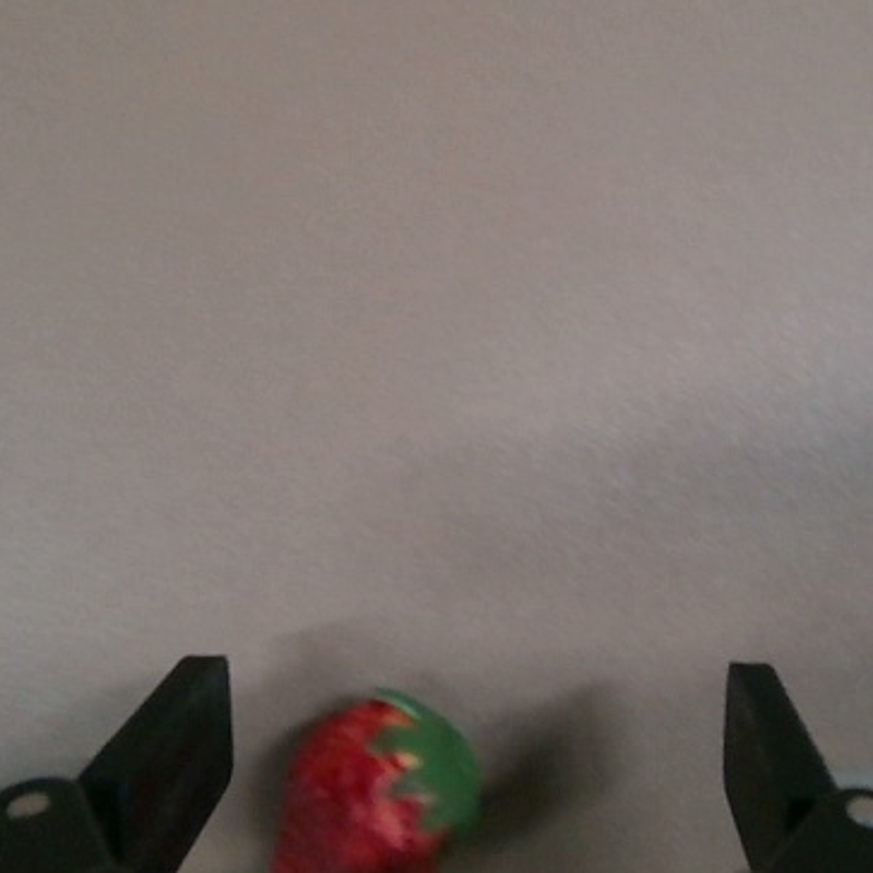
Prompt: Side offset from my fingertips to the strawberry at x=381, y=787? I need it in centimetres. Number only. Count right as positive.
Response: -1.5

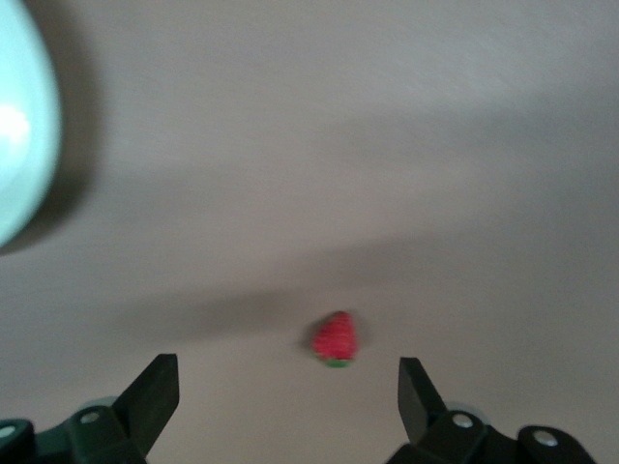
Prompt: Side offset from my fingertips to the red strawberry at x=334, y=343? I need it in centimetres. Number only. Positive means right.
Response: 2.5

